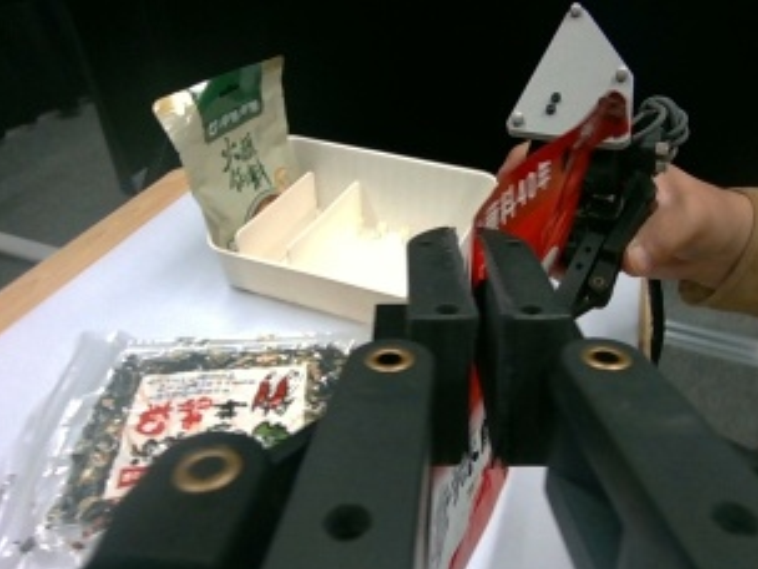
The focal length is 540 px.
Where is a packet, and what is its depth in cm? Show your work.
Position in the image: (220, 118)
Endpoints: (215, 78), (266, 206)
Apparent size = sqrt((266 - 215)^2 + (206 - 78)^2) = 138 px
Physical size ≈ 11.8 cm
Depth = focal length * physical size / apparent size = 540 * 11.8 / 138 = 46.2 cm
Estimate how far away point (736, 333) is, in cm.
143.8
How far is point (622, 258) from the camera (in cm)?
27.3
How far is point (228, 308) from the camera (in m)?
0.476
